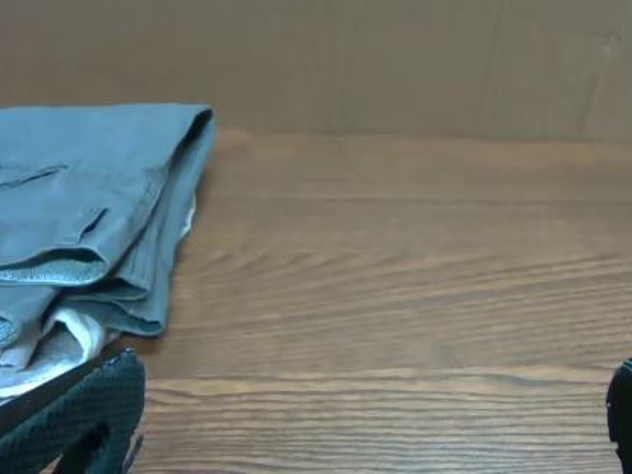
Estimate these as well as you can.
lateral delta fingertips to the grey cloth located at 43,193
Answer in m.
left: 0.205 meters
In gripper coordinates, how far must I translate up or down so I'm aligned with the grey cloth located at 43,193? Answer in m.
down: 0.053 meters
